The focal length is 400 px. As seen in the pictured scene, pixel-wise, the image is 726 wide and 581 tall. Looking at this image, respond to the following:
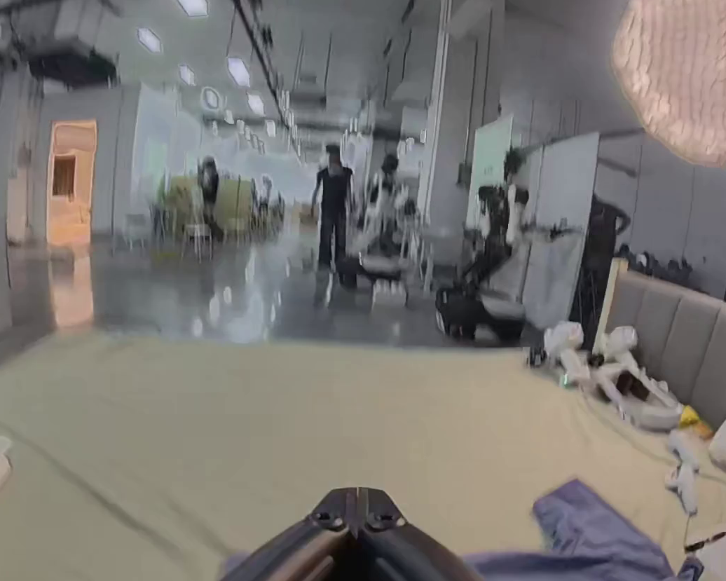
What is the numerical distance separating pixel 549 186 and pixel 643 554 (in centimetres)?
348.2

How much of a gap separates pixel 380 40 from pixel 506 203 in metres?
6.472

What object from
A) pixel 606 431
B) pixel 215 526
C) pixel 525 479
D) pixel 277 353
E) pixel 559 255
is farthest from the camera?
pixel 559 255

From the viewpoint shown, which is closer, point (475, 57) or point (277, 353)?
point (277, 353)

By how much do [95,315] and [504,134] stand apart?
4.131 m

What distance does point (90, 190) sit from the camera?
587.8 centimetres

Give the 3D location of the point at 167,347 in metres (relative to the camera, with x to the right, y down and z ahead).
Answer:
(-0.559, 0.156, 1.036)

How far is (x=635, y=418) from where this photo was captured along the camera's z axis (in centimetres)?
84.5

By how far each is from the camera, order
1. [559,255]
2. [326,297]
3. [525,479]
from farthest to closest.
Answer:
[326,297] → [559,255] → [525,479]

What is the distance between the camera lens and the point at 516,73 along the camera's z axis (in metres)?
6.759

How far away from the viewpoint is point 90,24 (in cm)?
502.2

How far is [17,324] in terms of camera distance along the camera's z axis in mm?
2158

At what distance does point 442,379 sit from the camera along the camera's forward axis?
1.040 meters

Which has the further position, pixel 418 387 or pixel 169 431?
pixel 418 387

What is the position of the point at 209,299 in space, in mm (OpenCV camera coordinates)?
(-1388, 66, 3420)

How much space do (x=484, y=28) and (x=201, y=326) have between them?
6.387 meters

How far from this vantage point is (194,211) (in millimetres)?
6280

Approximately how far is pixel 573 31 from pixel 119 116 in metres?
8.435

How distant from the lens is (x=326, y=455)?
2.131ft

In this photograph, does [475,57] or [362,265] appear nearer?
[362,265]

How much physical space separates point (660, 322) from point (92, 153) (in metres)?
7.852

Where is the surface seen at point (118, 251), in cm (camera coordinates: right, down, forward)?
(-375.6, -66.1, 537.2)

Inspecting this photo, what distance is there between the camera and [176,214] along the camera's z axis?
6197mm
